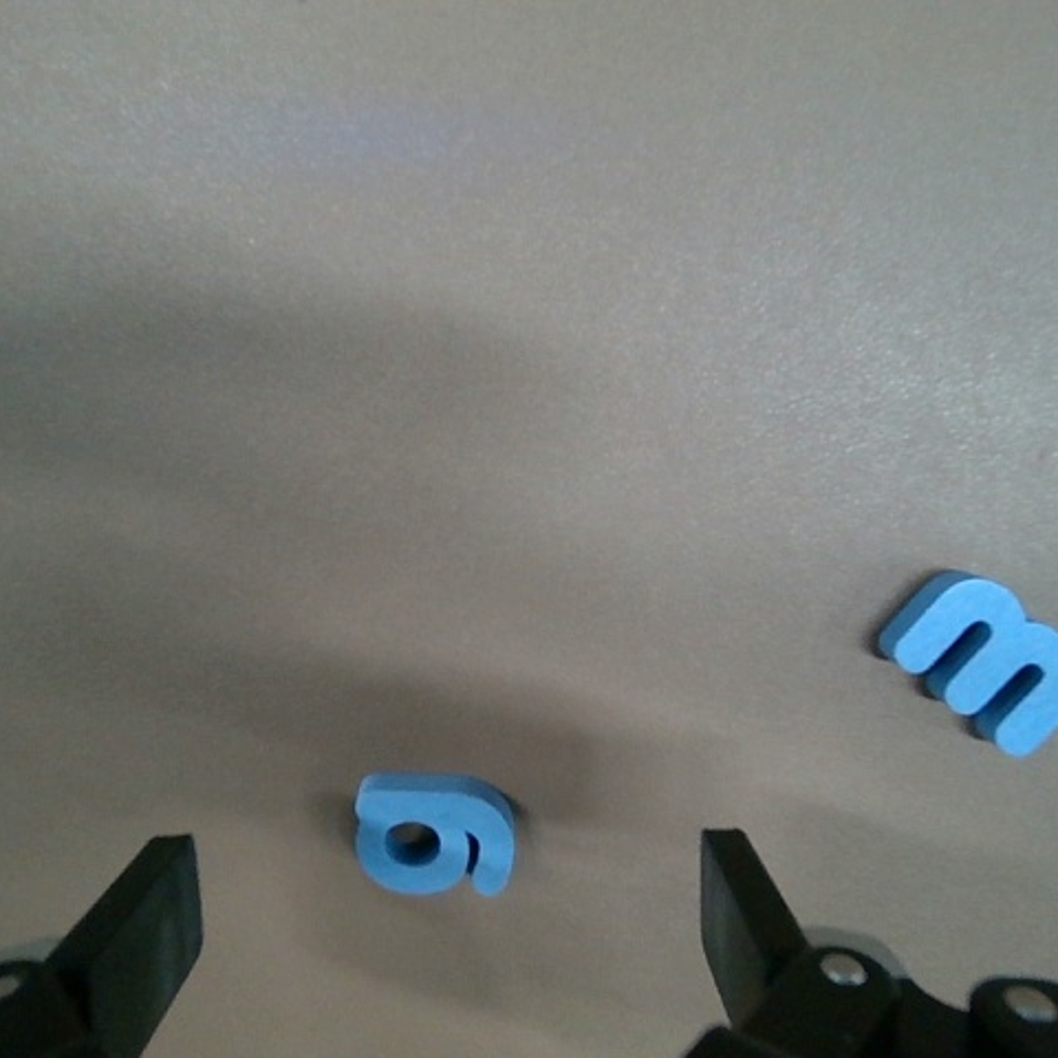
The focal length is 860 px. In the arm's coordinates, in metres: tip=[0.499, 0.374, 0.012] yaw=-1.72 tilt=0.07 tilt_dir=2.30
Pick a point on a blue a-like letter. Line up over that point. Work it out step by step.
Blue a-like letter: at (435, 834)
Spot straight below the gripper: (455, 818)
Gap right in the picture ≈ -0.005 m
Gap up in the picture ≈ -0.007 m
Picture right, in the arm's axes = (cos(yaw), sin(yaw)) = (cos(-1.72), sin(-1.72)) = (-0.149, -0.989)
Picture up, in the arm's axes = (-sin(yaw), cos(yaw)) = (0.989, -0.149)
Move = gap right × picture right + gap up × picture up = -0.005 × (-0.149, -0.989) + (-0.007) × (0.989, -0.149) = (-0.006, 0.006) m
Target = tip + move = (0.499, 0.374) + (-0.006, 0.006) = (0.493, 0.380) m
Distance to move = √((-0.006)² + 0.006²) = 0.008 m
Lined up to begin with (within 0.02 m)? 0.008 < 0.02, so yes
